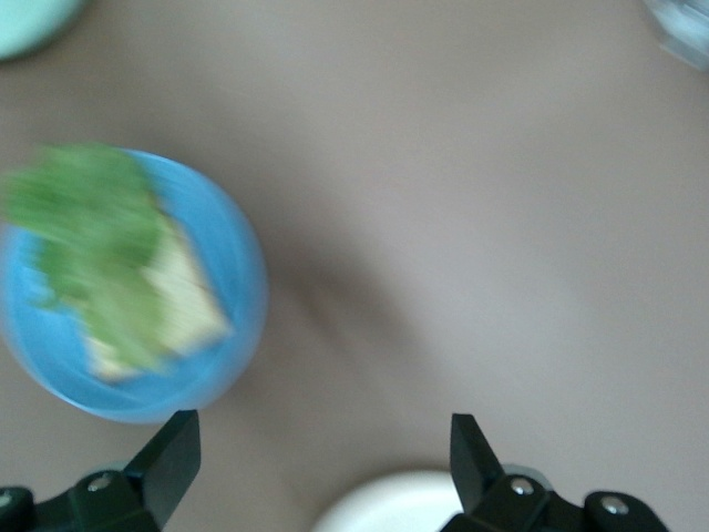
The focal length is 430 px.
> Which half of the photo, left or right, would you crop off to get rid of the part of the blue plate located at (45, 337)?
left
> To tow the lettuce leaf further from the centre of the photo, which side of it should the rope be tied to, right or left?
left
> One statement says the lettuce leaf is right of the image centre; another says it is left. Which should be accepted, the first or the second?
the second
